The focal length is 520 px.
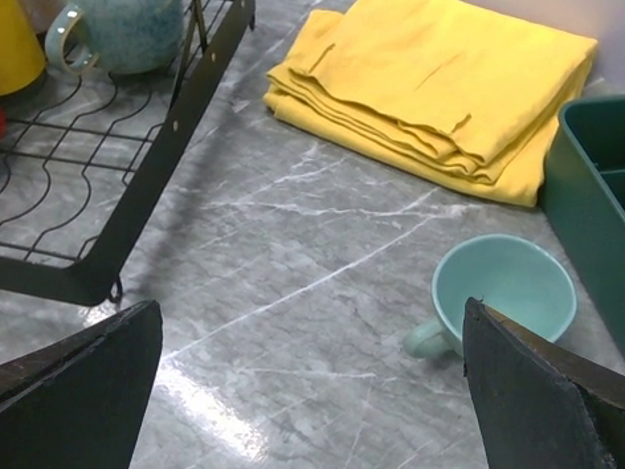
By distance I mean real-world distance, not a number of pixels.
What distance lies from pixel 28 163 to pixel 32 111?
0.222 feet

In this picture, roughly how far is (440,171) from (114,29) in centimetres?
31.0

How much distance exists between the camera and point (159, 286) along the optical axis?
1.302 feet

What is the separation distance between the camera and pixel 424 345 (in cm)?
32.4

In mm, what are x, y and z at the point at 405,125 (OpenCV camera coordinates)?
(83, -97, 463)

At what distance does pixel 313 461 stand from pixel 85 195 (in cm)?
29.2

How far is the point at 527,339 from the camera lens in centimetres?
10.8

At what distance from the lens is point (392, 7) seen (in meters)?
0.579

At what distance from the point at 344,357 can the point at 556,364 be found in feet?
0.918

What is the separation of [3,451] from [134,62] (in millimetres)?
474

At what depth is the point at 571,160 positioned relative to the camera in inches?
15.16

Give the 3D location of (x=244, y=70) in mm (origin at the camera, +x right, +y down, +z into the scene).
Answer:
(-72, -173, 558)

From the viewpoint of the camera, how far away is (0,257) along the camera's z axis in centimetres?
33.1

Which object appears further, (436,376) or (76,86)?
(76,86)

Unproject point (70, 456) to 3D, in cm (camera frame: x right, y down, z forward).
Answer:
(-4.6, 4.2, 9.8)

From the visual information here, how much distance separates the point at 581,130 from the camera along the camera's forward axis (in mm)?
426

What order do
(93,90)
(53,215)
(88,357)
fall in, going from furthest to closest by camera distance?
1. (93,90)
2. (53,215)
3. (88,357)

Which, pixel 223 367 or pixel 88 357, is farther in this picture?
pixel 223 367

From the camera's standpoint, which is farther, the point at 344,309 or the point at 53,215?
the point at 53,215

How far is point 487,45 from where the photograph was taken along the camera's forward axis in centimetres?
54.4

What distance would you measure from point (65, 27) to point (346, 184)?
27.4 cm

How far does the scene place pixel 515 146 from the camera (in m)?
0.458

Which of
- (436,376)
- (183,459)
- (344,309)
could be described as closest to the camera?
(183,459)
